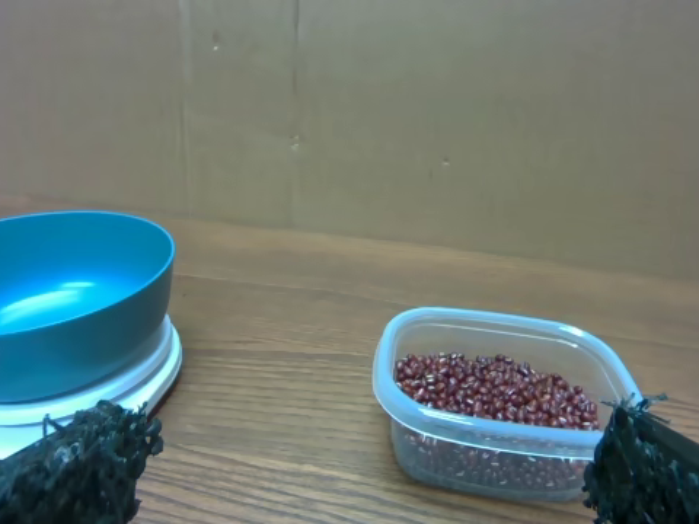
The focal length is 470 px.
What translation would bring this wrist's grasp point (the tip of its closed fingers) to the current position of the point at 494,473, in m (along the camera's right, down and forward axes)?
(0.077, 0.085, 0.168)

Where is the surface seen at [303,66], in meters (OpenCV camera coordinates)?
(-0.053, -0.229, 0.554)

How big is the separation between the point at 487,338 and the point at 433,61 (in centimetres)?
34.0

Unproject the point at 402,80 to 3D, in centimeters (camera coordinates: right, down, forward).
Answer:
(6.2, -20.9, 54.1)

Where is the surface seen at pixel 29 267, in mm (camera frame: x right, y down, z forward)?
(-245, 4, 375)

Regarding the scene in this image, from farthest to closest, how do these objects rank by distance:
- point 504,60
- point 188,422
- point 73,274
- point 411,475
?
1. point 504,60
2. point 73,274
3. point 188,422
4. point 411,475

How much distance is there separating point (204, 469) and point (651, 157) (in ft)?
1.821

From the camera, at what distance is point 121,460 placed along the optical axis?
3.48 inches

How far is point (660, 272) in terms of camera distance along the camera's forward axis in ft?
1.901

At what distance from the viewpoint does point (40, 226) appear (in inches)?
14.79

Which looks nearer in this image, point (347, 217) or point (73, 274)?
point (73, 274)

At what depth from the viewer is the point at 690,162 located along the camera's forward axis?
0.520 m

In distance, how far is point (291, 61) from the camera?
555 millimetres

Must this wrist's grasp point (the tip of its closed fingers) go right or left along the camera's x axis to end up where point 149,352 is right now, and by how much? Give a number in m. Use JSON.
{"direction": "left", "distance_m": 0.142}

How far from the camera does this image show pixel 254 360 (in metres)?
0.391

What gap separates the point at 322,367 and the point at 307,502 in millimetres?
123

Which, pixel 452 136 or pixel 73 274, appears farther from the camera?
pixel 452 136

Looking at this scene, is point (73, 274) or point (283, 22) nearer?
point (73, 274)

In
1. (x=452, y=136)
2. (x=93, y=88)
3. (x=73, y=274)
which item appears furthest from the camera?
(x=93, y=88)

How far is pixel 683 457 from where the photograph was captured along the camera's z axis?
7.0cm

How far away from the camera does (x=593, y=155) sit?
53.6 centimetres

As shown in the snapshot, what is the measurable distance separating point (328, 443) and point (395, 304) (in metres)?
0.189

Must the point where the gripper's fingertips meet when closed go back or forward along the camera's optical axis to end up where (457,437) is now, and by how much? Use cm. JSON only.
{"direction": "forward", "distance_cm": 14.8}

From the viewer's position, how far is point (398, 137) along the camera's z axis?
568 millimetres

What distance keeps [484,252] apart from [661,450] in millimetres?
549

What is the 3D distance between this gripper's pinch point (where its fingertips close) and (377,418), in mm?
257

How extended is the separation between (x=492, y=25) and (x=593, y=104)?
5.64 inches
